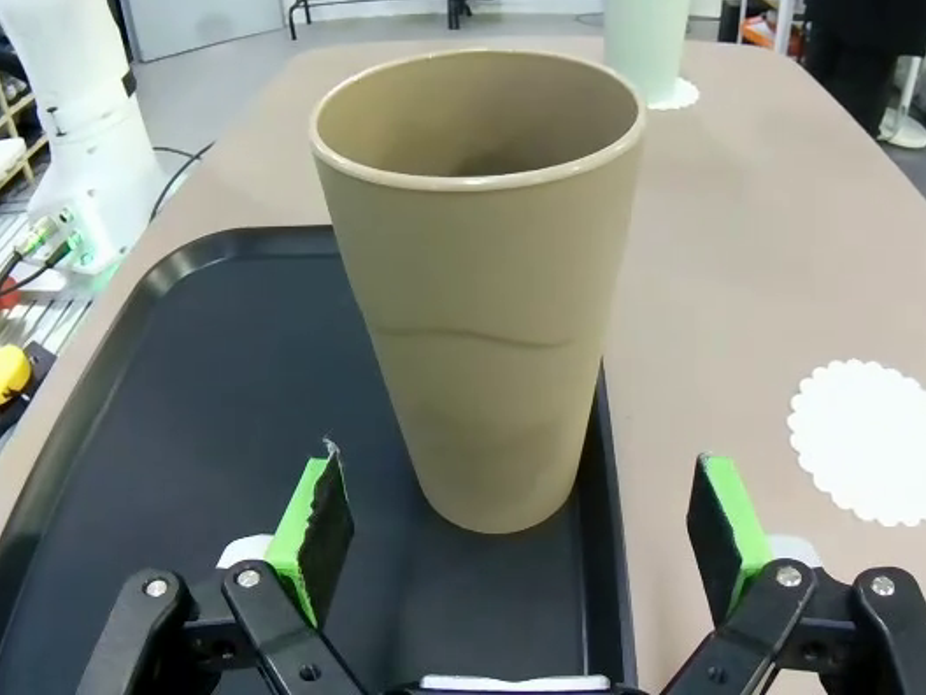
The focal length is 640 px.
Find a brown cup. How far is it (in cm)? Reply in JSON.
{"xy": [472, 146], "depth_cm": 20.1}
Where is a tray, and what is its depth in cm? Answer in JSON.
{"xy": [234, 360], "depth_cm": 30.6}
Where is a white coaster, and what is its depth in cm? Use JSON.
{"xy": [877, 444], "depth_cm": 25.6}
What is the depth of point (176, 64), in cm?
343.8
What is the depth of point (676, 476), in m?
0.253
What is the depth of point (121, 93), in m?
0.540
